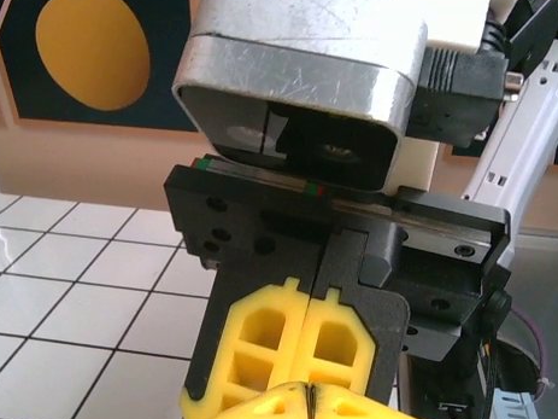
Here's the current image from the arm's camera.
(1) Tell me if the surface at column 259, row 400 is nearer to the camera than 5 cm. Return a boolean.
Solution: False
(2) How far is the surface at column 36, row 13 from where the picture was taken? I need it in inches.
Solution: Approx. 29 in.
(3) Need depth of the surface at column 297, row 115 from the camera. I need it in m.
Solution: Approx. 0.09 m.
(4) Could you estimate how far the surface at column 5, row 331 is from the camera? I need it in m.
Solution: Approx. 0.53 m.
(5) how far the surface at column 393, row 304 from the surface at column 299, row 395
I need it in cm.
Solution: Approx. 5 cm.
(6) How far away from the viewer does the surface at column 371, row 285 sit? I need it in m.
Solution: Approx. 0.12 m.
